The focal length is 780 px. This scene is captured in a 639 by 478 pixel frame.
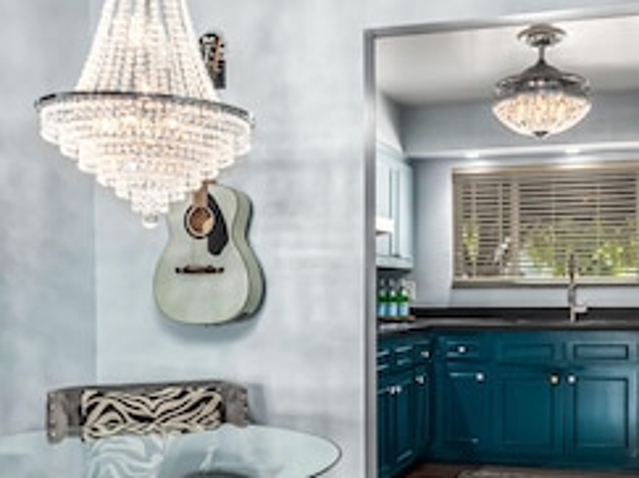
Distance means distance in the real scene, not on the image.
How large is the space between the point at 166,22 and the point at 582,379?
11.6 ft

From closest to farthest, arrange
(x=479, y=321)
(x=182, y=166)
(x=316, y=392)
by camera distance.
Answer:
1. (x=182, y=166)
2. (x=316, y=392)
3. (x=479, y=321)

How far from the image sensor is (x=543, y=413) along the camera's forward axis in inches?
185

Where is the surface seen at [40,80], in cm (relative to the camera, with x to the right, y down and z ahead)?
(-99, -57, 300)

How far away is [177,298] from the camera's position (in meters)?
2.99

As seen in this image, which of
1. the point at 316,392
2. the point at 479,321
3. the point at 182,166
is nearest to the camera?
the point at 182,166

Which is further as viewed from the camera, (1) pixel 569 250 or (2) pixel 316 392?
(1) pixel 569 250

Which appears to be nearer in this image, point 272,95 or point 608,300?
point 272,95

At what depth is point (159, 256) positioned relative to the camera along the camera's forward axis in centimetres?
312

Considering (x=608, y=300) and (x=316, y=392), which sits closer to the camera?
(x=316, y=392)

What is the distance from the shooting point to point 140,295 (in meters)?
3.15

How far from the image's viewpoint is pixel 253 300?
2.90 m

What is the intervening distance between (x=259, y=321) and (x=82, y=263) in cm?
74

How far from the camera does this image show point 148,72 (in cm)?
188

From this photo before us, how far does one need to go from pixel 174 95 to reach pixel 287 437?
1008mm

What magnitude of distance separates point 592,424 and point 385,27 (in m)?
2.99

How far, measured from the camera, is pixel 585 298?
17.5ft

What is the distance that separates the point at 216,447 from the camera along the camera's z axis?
83.7 inches

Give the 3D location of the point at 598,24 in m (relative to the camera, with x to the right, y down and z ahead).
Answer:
(1.38, -1.06, 3.73)

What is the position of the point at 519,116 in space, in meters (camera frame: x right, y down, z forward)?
(1.04, -0.63, 3.92)

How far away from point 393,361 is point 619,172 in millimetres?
2230

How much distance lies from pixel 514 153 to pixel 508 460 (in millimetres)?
2123

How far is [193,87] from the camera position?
193cm
